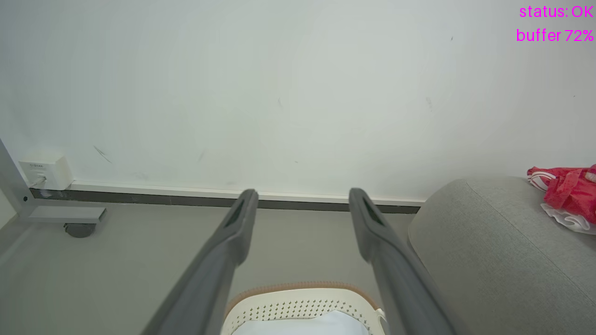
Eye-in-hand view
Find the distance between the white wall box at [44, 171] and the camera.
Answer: About 0.572 m
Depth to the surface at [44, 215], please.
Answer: About 0.537 m
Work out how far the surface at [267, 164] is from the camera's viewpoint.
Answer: About 0.710 m
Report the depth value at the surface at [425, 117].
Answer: About 0.686 m
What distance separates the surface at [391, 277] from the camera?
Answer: About 0.065 m
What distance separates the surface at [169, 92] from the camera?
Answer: About 0.553 m
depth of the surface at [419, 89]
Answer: About 0.631 m
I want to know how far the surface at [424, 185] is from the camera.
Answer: About 0.854 m
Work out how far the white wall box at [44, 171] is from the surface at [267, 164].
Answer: About 0.601 m
